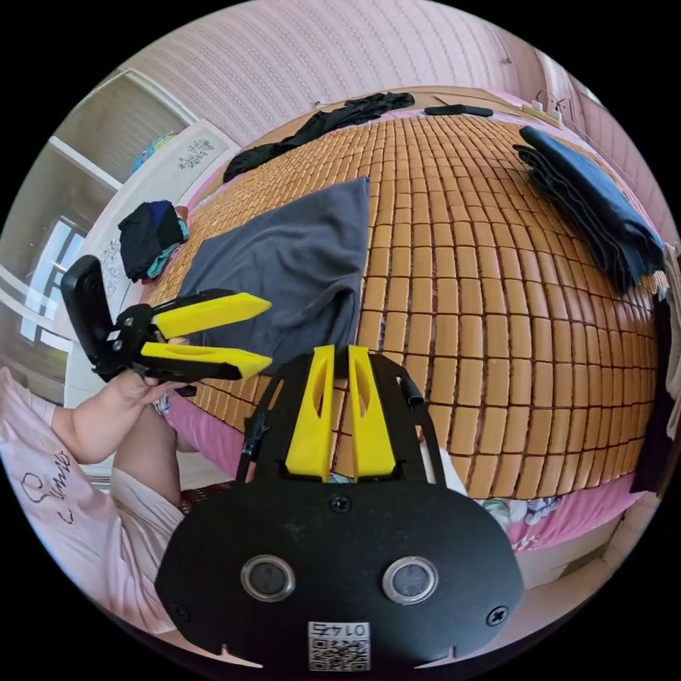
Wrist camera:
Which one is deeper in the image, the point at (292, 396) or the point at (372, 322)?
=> point at (372, 322)
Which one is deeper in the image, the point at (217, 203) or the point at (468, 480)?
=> point at (217, 203)
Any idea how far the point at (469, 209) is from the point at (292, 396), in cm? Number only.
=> 26.9
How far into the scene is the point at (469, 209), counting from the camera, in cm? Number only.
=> 17.3
